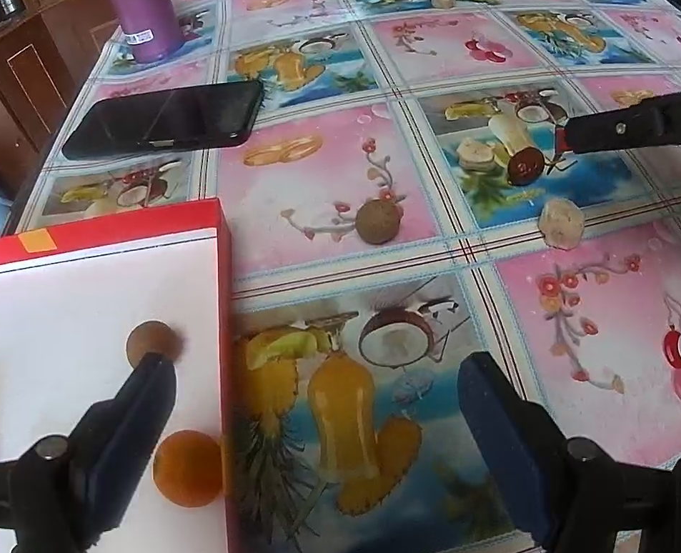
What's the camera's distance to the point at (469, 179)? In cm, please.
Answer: Estimated at 25.2 centimeters.
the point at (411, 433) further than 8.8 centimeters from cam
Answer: Yes.
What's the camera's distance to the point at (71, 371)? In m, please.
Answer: Estimated at 0.196 meters.
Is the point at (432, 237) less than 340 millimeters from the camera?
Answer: Yes.
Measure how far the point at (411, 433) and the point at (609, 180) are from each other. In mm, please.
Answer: Somewhere around 199 millimeters.
